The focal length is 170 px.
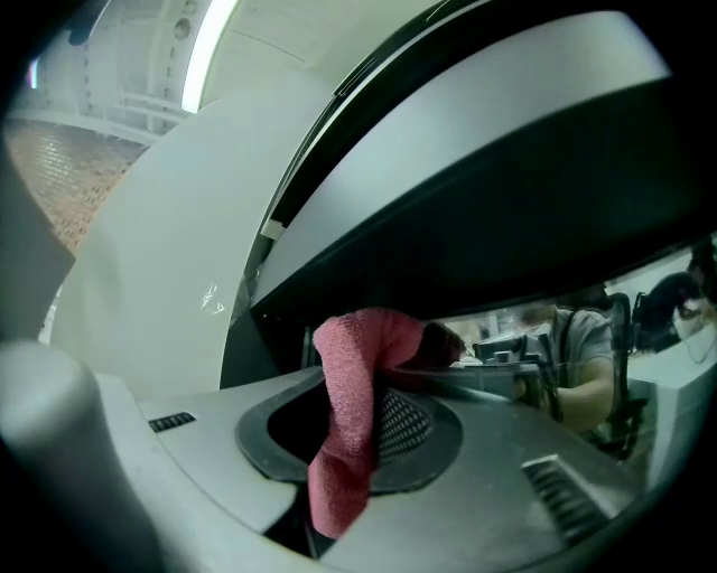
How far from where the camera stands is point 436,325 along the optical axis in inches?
4.34

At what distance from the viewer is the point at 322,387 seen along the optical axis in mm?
77

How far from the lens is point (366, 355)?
0.079 meters

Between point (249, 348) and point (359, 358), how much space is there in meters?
0.166

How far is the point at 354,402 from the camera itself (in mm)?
76

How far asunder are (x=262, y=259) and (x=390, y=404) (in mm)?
220

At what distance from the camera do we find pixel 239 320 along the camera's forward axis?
177 millimetres

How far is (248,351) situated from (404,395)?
0.186 metres

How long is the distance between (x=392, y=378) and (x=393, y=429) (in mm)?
26

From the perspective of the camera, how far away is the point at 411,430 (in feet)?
0.186

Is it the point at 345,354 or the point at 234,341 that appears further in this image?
the point at 234,341

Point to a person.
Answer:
(588, 359)

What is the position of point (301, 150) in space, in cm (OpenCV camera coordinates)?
(-11.4, -27.6, 28.9)

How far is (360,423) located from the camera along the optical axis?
74 mm

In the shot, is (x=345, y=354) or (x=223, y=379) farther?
(x=223, y=379)

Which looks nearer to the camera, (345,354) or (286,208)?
(345,354)

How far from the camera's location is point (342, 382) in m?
0.076

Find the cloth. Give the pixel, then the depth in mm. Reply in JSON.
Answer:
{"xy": [350, 420], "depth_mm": 74}

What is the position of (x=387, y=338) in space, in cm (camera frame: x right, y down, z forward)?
(1.7, 3.1, 9.0)
